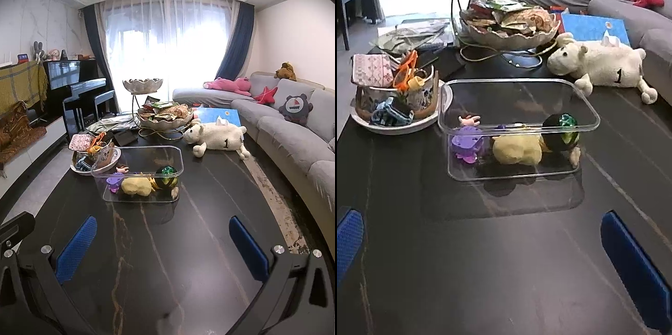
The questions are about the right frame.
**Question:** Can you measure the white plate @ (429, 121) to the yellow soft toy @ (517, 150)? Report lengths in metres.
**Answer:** 0.188 metres

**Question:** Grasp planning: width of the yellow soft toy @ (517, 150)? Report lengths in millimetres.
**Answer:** 43 millimetres

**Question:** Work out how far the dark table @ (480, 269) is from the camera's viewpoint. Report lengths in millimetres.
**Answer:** 306 millimetres

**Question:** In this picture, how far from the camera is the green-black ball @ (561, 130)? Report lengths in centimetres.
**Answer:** 37.2 centimetres

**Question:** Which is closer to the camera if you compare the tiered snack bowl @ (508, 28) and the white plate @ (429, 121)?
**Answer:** The white plate

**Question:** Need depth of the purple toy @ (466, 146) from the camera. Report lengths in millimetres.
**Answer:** 440 millimetres

